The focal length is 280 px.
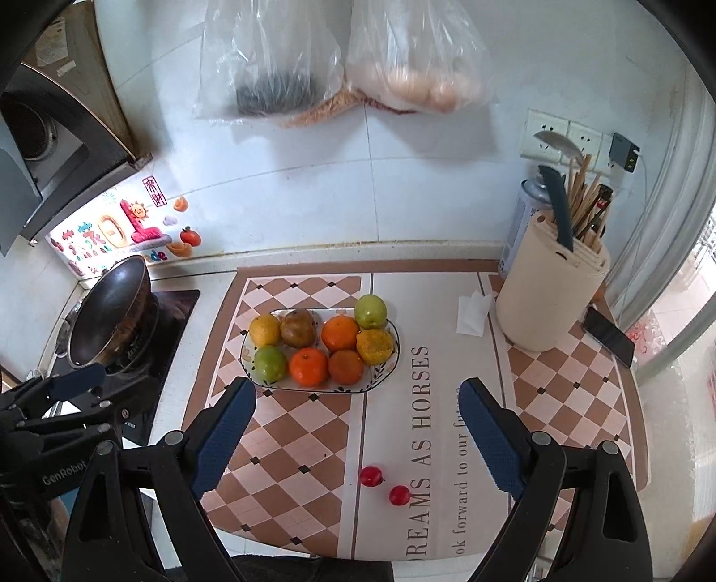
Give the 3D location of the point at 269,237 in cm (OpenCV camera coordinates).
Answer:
(-18.7, -14.6, 56.6)

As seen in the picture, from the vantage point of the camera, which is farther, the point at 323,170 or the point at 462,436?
the point at 323,170

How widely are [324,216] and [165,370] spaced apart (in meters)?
0.466

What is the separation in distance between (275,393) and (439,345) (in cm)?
28.9

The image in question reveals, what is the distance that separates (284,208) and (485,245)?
0.420m

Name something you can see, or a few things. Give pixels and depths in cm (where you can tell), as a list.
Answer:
- folded tissue (472, 314): 45.4 cm
- white kitchen counter (179, 390): 45.2 cm
- cream utensil holder (548, 305): 33.3 cm
- checkered mat (291, 430): 39.4 cm
- dark phone (609, 336)

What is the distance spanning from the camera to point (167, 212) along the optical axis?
1.647ft

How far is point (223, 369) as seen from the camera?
1.552 feet

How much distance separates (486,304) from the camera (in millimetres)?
462

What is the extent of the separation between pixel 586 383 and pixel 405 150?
52.1 cm

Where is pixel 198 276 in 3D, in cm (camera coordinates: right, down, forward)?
(-41.7, -7.3, 64.5)

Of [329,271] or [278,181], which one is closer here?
[278,181]

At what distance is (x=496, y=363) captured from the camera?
418mm

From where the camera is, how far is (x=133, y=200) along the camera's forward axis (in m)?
0.463

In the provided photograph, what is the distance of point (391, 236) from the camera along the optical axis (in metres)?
0.549

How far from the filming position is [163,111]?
310 millimetres

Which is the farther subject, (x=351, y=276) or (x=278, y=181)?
(x=351, y=276)

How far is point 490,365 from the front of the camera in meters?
0.417
